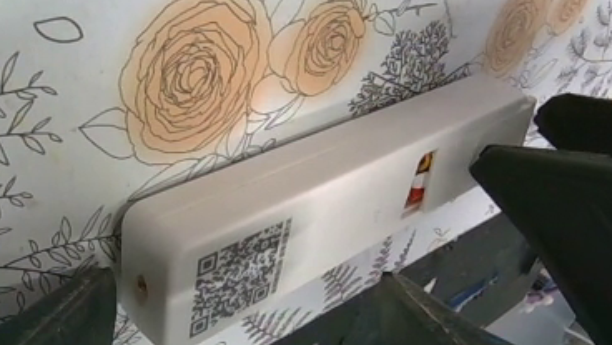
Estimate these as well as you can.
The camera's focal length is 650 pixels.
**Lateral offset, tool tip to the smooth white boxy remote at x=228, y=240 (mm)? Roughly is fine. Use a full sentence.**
The off-center distance of the smooth white boxy remote from the gripper centerline is 4 mm left.

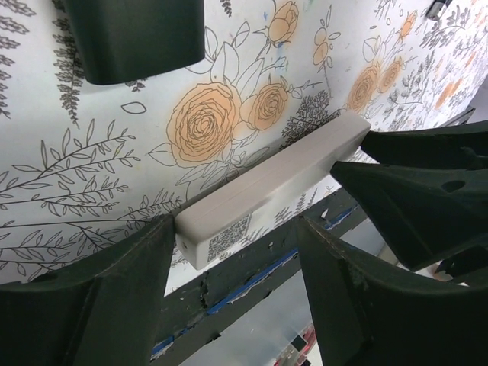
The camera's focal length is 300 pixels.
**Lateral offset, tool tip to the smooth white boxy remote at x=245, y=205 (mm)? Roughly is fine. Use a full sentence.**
The off-center distance of the smooth white boxy remote from the gripper centerline is 5 mm right.

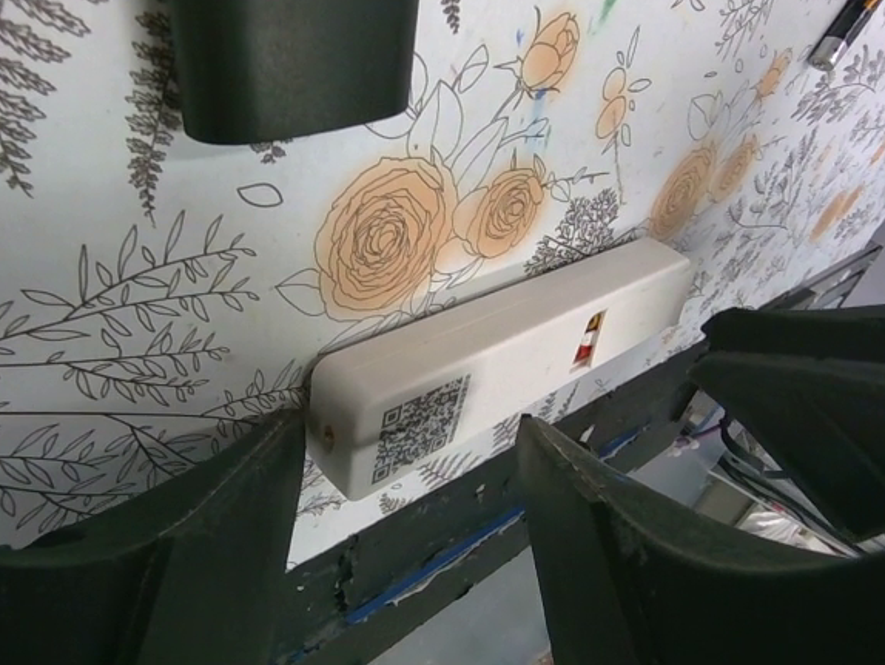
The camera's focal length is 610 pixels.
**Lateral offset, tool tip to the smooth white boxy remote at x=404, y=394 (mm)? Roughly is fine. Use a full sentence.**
The off-center distance of the smooth white boxy remote from the gripper centerline is 1 mm left.

